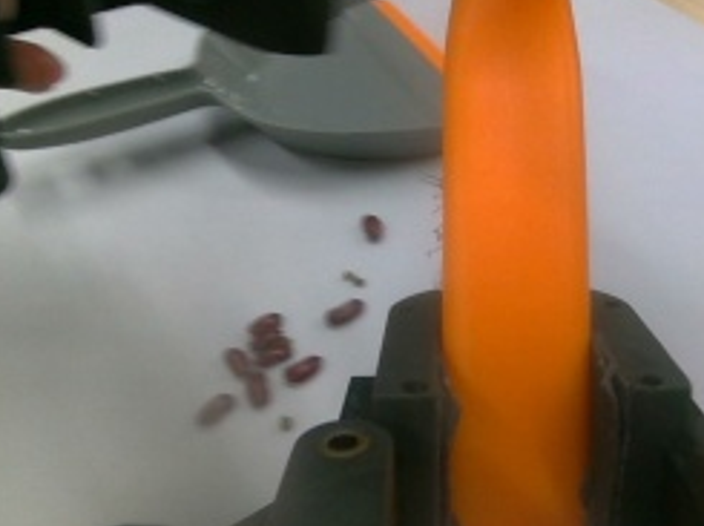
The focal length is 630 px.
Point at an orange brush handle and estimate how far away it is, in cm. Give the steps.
Position in the image: (515, 176)
Opposite edges: (441, 304), (590, 304)
Size in the image = 590 - 441 = 149 px
Real size ≈ 2.0 cm
Distance = focal length * real size / size in the image = 630 * 2.0 / 149 = 8.5 cm
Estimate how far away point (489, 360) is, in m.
0.084
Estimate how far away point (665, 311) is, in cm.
27.6
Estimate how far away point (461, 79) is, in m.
0.086
